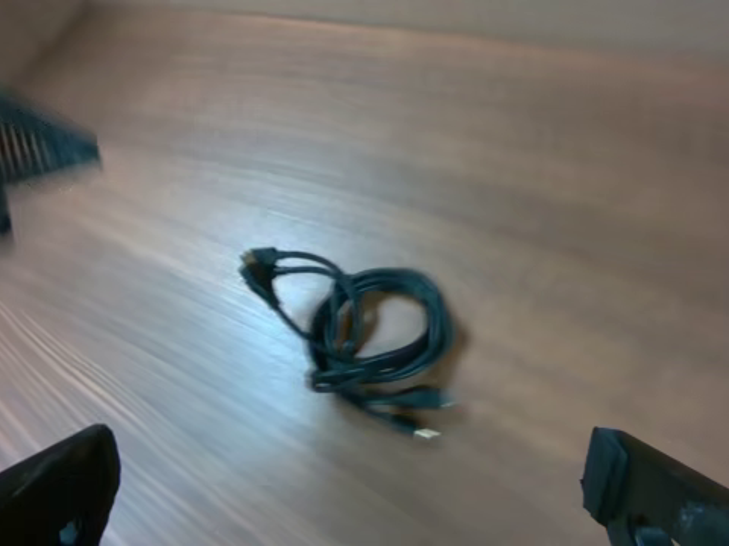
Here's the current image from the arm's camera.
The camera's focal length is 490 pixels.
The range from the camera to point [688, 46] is 17.7in.
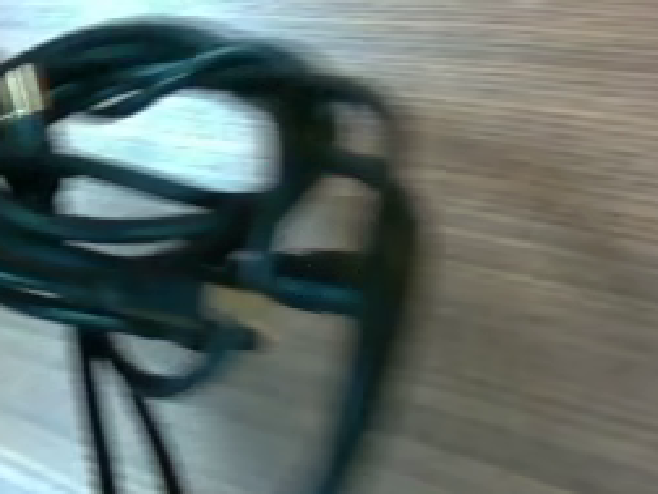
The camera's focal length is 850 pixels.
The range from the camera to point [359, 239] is 12.1in.
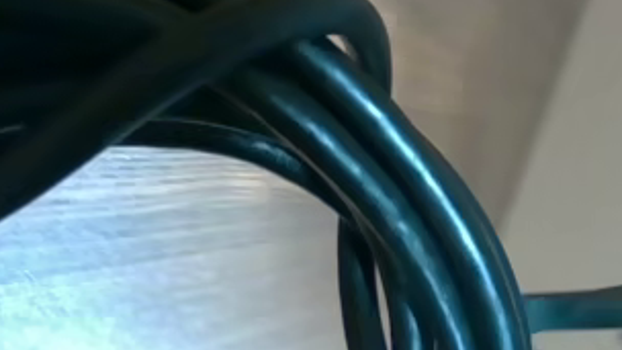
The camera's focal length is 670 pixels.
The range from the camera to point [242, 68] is 3.3in.
